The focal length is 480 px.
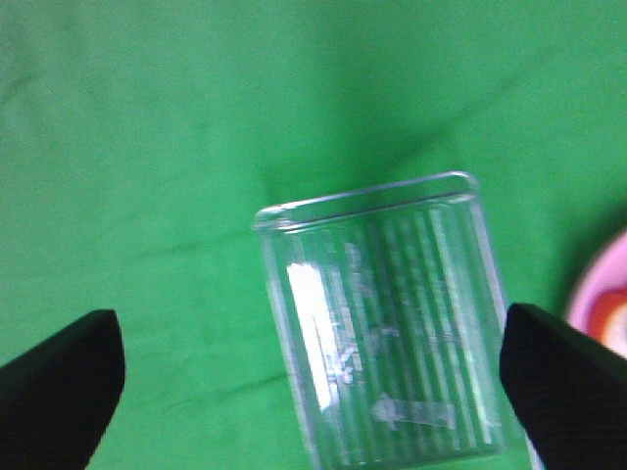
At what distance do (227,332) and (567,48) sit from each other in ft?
0.983

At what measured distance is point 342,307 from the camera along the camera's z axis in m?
0.335

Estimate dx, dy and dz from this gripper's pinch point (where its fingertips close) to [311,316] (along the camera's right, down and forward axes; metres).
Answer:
(0.000, 0.040, 0.215)

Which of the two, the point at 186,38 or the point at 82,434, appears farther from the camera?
the point at 186,38

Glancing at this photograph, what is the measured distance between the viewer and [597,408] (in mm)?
86

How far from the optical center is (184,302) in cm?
34.1

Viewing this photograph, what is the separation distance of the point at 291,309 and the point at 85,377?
0.786 feet

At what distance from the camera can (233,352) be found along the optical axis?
34.1cm

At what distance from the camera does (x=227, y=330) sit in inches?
13.40

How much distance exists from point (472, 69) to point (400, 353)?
20.0 centimetres

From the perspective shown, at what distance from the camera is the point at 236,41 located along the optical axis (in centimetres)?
33.2

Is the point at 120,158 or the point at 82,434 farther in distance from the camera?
the point at 120,158

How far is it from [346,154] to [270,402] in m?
0.182

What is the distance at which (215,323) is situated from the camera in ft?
1.117

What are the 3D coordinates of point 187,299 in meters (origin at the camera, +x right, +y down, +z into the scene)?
(-0.087, 0.060, 0.341)

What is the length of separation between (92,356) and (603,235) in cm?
33.0

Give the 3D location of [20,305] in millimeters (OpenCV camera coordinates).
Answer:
(-206, 65, 346)

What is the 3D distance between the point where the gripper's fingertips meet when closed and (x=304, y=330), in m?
0.222

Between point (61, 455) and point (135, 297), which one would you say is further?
point (135, 297)

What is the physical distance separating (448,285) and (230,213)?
0.518 ft

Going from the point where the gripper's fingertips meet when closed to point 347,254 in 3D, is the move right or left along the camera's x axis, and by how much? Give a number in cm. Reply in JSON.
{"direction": "right", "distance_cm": 2.5}

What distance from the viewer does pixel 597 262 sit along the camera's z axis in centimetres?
30.0

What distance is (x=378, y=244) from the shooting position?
332mm

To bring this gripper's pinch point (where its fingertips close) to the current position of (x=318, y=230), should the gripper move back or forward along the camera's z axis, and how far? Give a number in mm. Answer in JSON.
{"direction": "forward", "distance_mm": 213}

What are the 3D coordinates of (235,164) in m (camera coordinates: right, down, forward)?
(-0.053, -0.035, 0.335)
